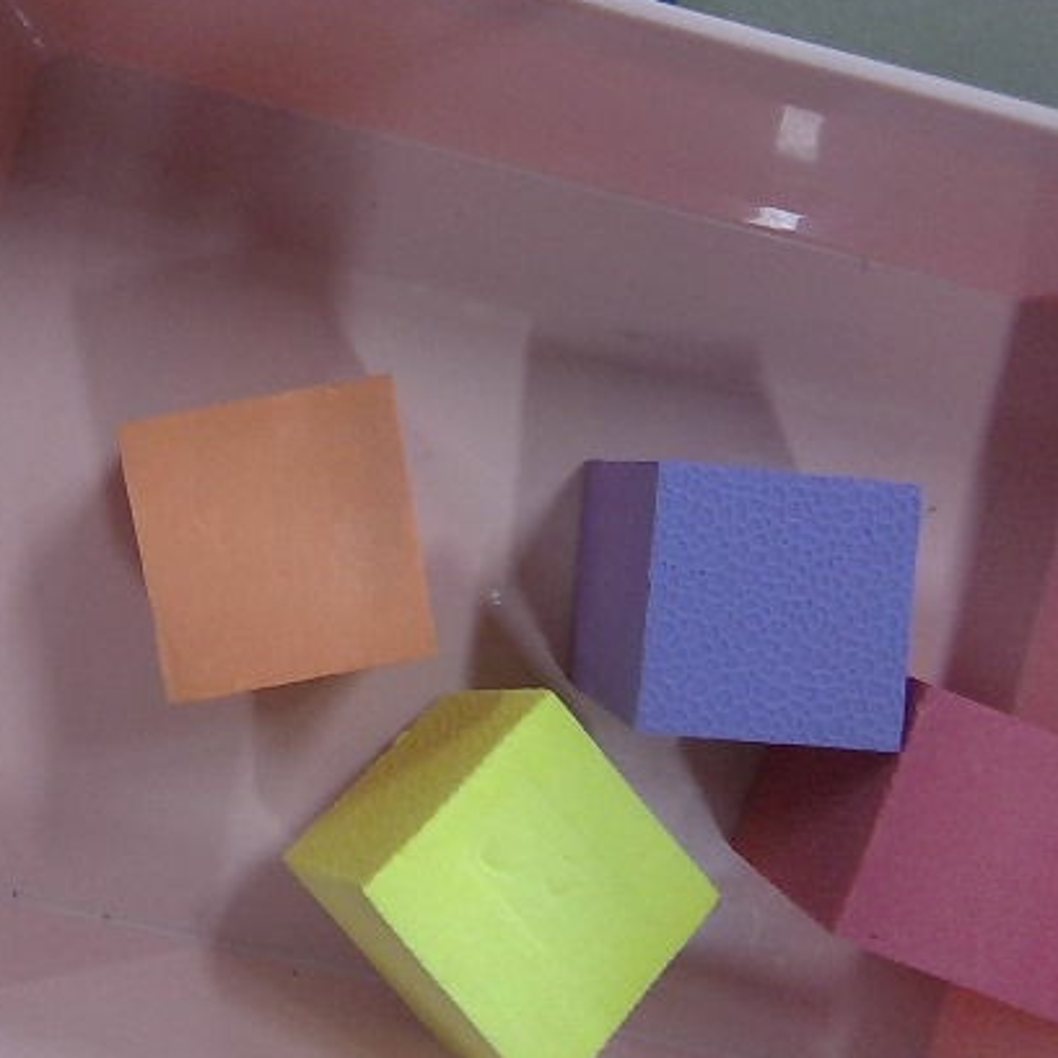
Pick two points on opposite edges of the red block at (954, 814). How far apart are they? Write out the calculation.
True span: about 6.1 cm
Edges: (897, 961), (994, 712)
Span in the image = sqrt((994 - 897)^2 + (961 - 712)^2) = 267 px
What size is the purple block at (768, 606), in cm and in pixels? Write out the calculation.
True span: about 8.0 cm
Edges: (577, 589), (907, 619)
Span in the image = sqrt((907 - 577)^2 + (619 - 589)^2) = 331 px
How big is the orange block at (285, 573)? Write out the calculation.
True span: about 6.1 cm
Edges: (253, 401), (305, 676)
Span in the image = sqrt((305 - 253)^2 + (676 - 401)^2) = 280 px
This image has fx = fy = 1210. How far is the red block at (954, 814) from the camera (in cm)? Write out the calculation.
Distance = focal length * true span / span in the image = 1210 * 6.1 / 267 = 27.6 cm
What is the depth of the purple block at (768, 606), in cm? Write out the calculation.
Distance = focal length * true span / span in the image = 1210 * 8.0 / 331 = 29.2 cm
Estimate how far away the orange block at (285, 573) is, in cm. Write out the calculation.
Distance = focal length * true span / span in the image = 1210 * 6.1 / 280 = 26.4 cm
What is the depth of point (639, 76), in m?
0.25
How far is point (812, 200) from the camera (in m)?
0.30
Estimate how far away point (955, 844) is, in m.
0.28
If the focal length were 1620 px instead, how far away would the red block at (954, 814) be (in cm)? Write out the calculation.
Distance = focal length * true span / span in the image = 1620 * 6.1 / 267 = 37.0 cm
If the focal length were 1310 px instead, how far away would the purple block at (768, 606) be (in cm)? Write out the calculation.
Distance = focal length * true span / span in the image = 1310 * 8.0 / 331 = 31.7 cm
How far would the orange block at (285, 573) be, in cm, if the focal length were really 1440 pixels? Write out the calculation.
Distance = focal length * true span / span in the image = 1440 * 6.1 / 280 = 31.4 cm
